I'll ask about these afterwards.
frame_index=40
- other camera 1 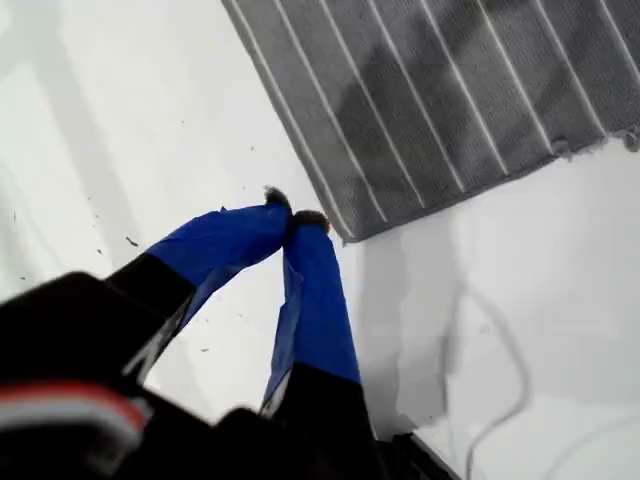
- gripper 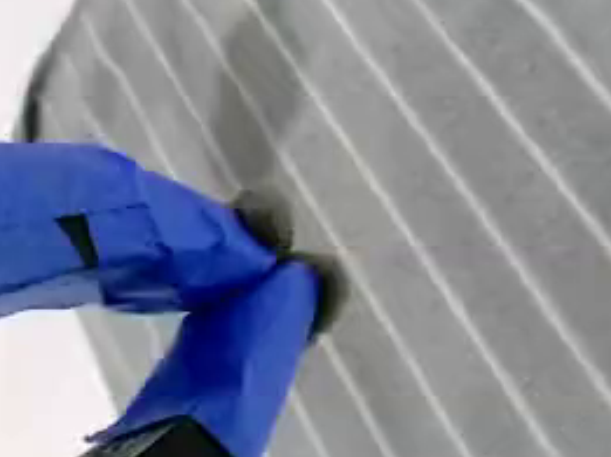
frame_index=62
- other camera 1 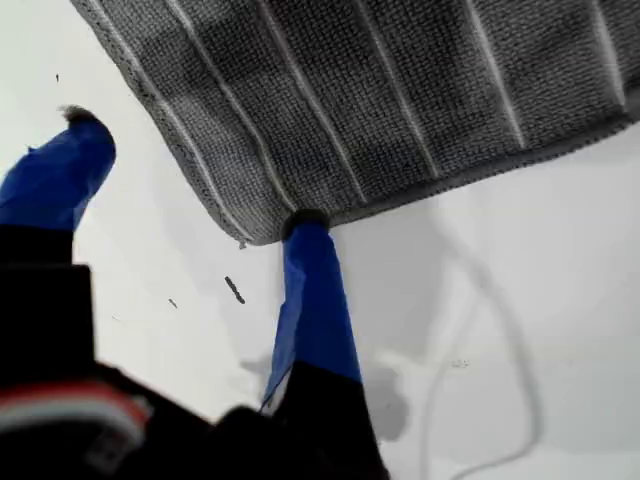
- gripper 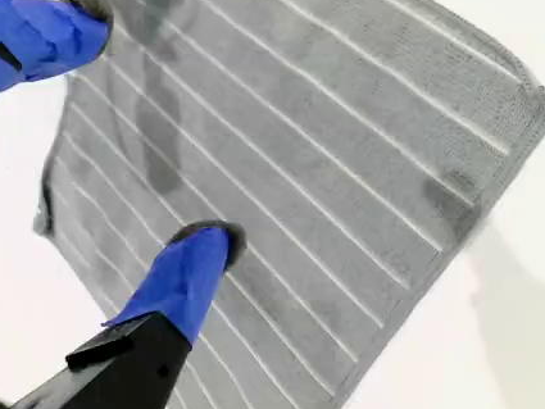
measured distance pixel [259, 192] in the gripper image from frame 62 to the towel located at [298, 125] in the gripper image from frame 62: 47 millimeters
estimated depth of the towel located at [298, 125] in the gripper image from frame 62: 300 millimeters
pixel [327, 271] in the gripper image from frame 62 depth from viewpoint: 295 millimeters
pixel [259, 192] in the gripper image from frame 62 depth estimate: 323 millimeters
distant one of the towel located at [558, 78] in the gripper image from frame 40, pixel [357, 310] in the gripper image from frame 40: pixel [357, 310] in the gripper image from frame 40
